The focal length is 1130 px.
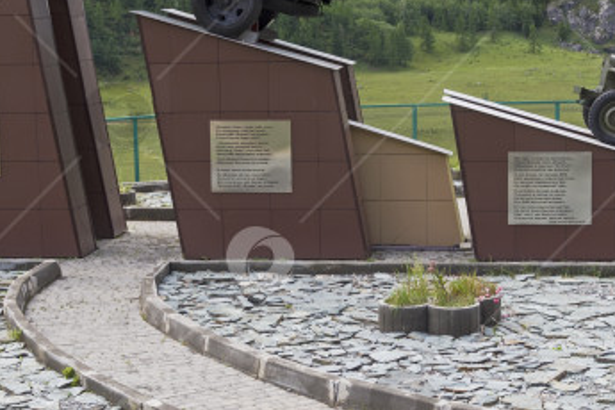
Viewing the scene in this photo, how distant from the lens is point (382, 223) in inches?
690

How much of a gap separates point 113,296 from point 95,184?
17.0 feet

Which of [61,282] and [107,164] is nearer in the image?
[61,282]

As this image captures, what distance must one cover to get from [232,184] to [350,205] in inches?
70.4

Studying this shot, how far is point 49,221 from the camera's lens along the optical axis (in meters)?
17.5

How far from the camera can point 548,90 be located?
61.7 metres

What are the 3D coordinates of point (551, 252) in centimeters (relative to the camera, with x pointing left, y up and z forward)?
(-350, -68, 1609)

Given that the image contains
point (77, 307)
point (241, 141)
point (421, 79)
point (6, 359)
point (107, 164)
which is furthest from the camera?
point (421, 79)

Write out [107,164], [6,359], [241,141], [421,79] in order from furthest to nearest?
1. [421,79]
2. [107,164]
3. [241,141]
4. [6,359]

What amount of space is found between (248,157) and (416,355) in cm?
641

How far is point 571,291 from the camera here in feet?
46.8

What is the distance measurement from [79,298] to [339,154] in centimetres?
430

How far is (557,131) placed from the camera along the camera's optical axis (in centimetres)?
1612

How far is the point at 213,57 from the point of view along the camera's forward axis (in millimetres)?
16625

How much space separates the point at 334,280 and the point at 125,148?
45.6m

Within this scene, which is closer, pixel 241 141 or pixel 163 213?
pixel 241 141

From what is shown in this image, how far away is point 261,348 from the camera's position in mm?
11456

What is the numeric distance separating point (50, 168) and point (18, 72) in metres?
1.51

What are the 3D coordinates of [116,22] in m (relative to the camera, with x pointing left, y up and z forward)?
(12.34, 11.86, 73.37)

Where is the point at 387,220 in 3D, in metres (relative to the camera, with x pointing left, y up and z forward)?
(-1.25, -0.23, 17.51)

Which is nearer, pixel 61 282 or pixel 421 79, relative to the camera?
pixel 61 282

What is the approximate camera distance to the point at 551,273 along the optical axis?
1556cm

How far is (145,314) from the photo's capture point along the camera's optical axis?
13.5 meters
